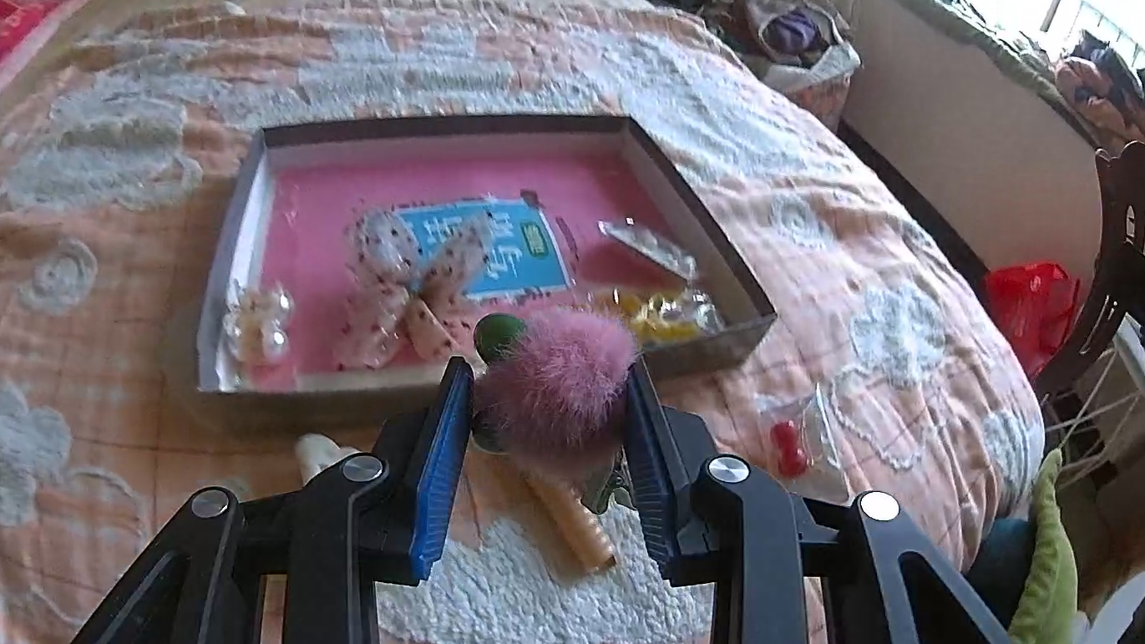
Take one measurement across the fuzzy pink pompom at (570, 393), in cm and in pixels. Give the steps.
Real size ≈ 3.1 cm
Edge pixels: (482, 378), (623, 403)
Size in pixels = √((623 − 482)² + (403 − 378)²) = 143 px
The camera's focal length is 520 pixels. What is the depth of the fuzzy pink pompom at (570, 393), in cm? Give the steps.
Depth = focal length × real size ÷ size in pixels = 520 × 3.1 ÷ 143 = 11.3 cm
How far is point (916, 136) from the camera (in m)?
1.38
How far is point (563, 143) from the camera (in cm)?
41.9
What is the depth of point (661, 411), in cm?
9.5
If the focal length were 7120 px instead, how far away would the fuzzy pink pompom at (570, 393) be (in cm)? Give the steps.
Depth = focal length × real size ÷ size in pixels = 7120 × 3.1 ÷ 143 = 154.3 cm
